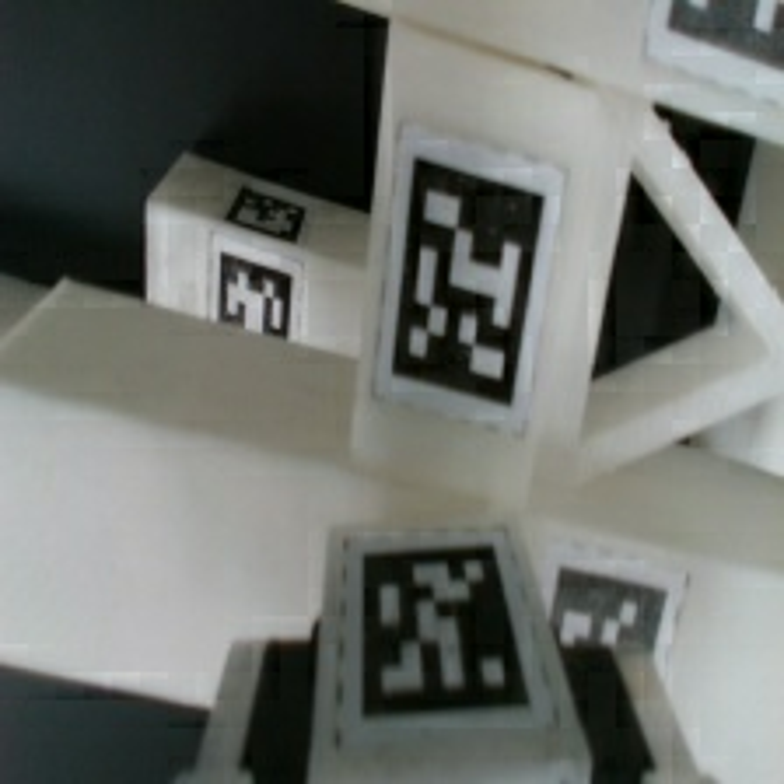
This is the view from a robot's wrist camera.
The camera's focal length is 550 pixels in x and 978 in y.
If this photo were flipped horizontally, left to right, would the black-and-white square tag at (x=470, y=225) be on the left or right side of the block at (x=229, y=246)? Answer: left
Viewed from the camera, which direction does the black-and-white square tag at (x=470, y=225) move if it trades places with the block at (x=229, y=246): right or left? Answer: left
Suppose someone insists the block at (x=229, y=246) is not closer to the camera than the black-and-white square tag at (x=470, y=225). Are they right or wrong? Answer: right
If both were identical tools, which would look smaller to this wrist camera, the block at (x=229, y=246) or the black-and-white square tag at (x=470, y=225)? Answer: the block
